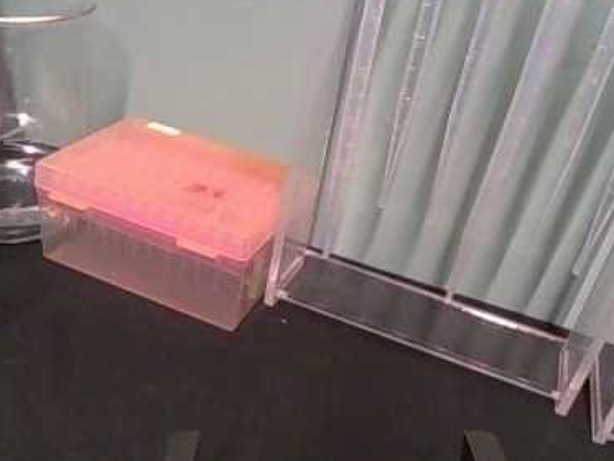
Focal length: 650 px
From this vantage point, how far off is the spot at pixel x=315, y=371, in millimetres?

295 millimetres.

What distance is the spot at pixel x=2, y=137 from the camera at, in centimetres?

31.1 centimetres.

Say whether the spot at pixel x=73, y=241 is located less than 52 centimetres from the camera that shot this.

Yes.

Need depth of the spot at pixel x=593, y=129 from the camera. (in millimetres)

307 millimetres.

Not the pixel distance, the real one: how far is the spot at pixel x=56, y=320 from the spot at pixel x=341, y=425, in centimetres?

13.8 centimetres.

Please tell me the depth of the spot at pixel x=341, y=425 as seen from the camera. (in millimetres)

268 millimetres.

